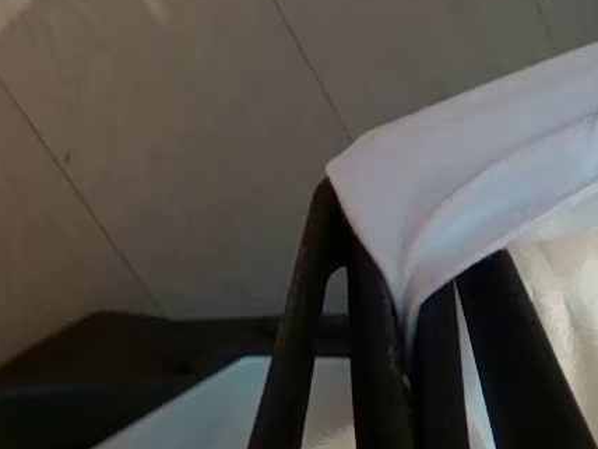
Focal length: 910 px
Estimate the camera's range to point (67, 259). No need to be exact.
Estimated at 0.72 m.
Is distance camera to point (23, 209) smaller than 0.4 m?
Nope.
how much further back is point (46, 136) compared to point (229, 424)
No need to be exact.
I'd say 0.22 m.
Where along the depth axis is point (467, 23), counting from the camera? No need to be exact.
About 0.78 m from the camera.
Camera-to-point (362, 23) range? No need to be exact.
That's 0.75 m.
